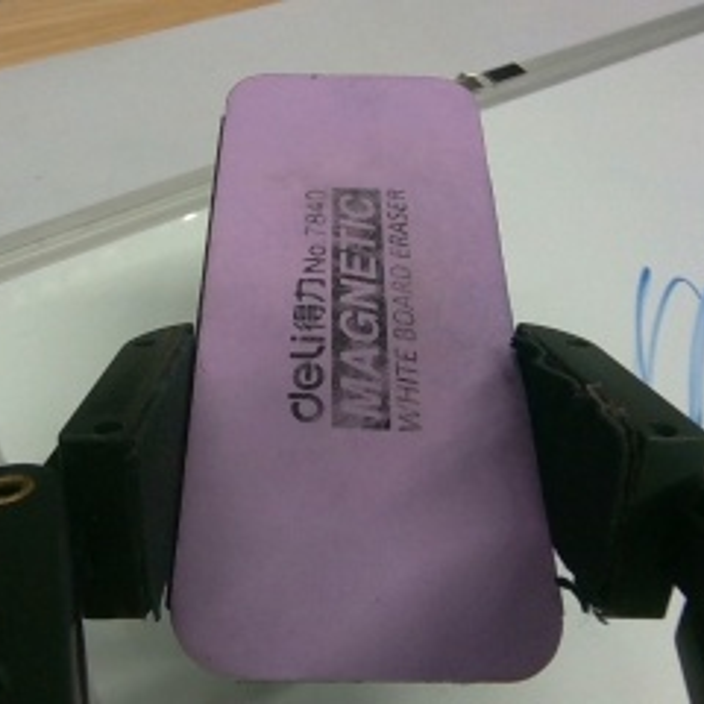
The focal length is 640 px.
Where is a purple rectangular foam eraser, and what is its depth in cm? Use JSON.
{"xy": [365, 573], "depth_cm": 8.0}
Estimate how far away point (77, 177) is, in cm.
23.5
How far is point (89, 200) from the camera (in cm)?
22.9
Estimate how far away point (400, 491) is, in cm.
8.3
